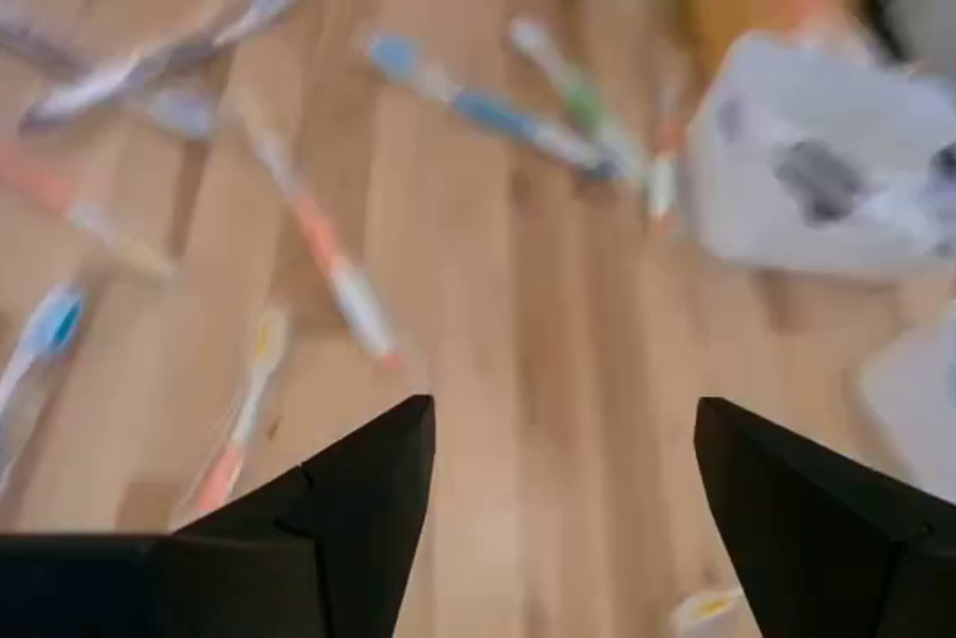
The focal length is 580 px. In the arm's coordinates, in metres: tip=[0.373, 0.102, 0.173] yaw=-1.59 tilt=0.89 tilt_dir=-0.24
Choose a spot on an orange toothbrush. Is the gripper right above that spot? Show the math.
Orange toothbrush: at (328, 266)
Spot straight below the gripper: (427, 548)
Offset right in the image ≈ -0.065 m
Offset up in the image ≈ 0.141 m
Image right, in the arm's axes = (cos(yaw), sin(yaw)) = (cos(-1.59), sin(-1.59)) = (-0.019, -1.000)
Image up, in the arm's axes = (-sin(yaw), cos(yaw)) = (1.000, -0.019)
Move = offset right × image right + offset up × image up = -0.065 × (-0.019, -1.000) + 0.141 × (1.000, -0.019) = (0.142, 0.062) m
Target = tip + move = (0.373, 0.102) + (0.142, 0.062) = (0.515, 0.164) m
Distance to move = √(0.142² + 0.062²) = 0.155 m
Lined up (within 0.02 m)? 0.155 ≥ 0.02, so no
